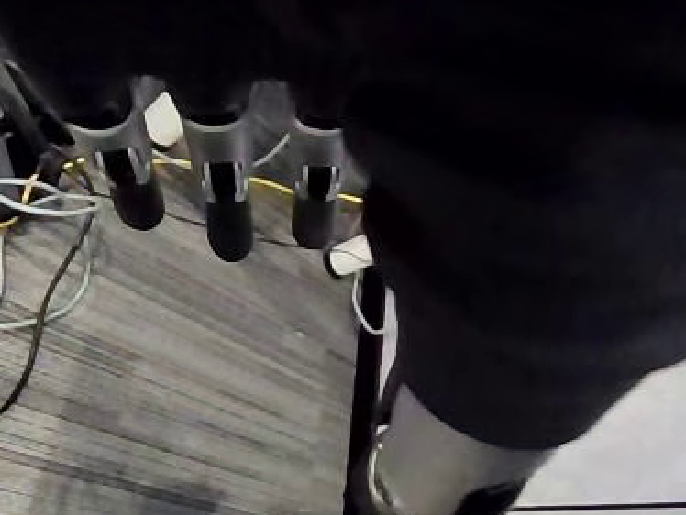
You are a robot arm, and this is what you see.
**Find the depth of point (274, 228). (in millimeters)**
931 mm.

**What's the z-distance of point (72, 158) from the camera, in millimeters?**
665 mm.

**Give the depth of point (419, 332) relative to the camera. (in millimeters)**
78 mm.

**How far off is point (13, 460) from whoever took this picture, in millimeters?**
503 mm.

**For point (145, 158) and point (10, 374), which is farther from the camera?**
Point (10, 374).

